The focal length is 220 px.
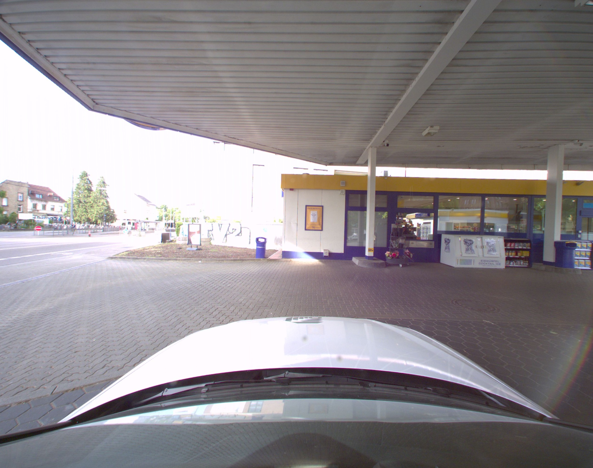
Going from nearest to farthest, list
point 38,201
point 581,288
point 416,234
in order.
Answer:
1. point 581,288
2. point 416,234
3. point 38,201

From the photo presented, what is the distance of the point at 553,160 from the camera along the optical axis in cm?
825

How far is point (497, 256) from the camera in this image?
8.21 meters

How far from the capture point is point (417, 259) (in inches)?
364

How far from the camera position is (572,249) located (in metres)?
8.62

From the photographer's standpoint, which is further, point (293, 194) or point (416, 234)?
point (416, 234)

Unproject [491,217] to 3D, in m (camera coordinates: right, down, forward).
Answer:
(11.73, -0.93, 13.62)

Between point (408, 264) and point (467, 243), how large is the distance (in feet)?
7.44

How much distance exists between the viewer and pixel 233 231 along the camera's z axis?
55.8ft

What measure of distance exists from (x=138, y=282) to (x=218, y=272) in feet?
7.09

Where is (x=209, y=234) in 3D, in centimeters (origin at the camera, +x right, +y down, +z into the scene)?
(-783, 15, 1902)

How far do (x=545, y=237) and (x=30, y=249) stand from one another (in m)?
28.0

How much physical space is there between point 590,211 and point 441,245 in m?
6.06

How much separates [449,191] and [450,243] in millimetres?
2147

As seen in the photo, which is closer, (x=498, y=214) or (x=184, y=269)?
(x=184, y=269)

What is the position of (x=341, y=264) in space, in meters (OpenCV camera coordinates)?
(1.55, 1.18, 8.46)

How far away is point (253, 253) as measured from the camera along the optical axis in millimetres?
11789

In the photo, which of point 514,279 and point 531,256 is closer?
point 514,279

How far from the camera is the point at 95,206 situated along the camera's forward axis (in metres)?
63.0

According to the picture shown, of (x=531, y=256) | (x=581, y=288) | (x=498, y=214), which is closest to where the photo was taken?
(x=581, y=288)

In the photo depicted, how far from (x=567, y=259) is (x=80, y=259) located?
2086 centimetres

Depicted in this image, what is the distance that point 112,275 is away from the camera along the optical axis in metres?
7.39

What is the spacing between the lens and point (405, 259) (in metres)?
8.15
